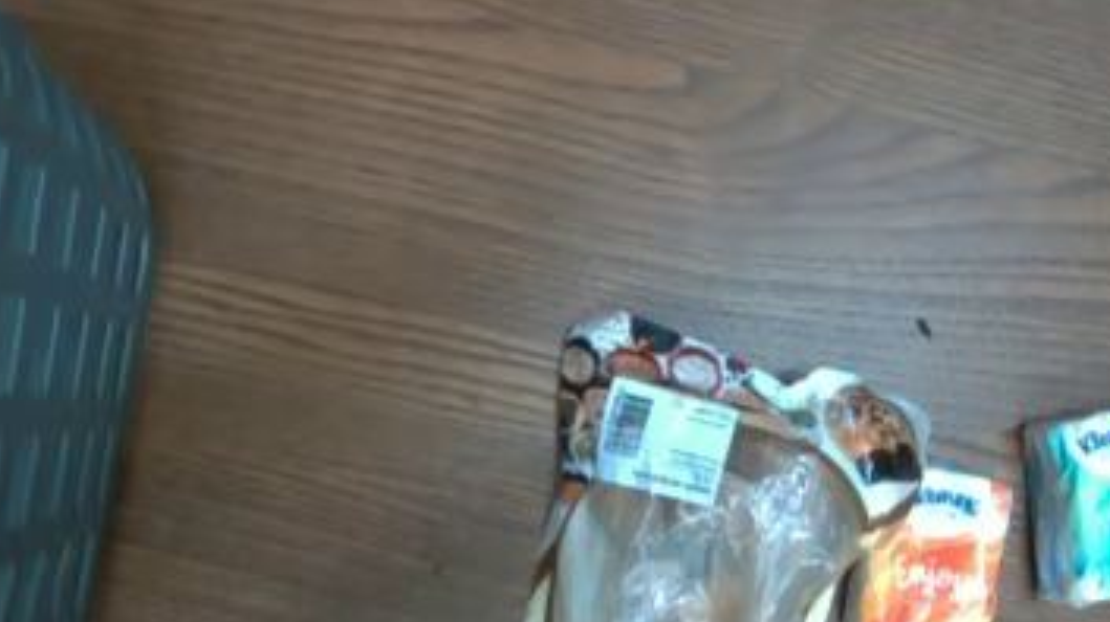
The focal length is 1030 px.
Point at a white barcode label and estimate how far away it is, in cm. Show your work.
Pixel: (665, 438)
Edge pixels: (600, 425), (725, 459)
Span in the image = √((725 − 600)² + (459 − 425)²) = 130 px
Actual span ≈ 4.8 cm
Distance = focal length × actual span / span in the image = 1030 × 4.8 / 130 = 38.0 cm
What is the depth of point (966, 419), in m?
0.420
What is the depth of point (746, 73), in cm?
41.3
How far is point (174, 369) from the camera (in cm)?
39.0
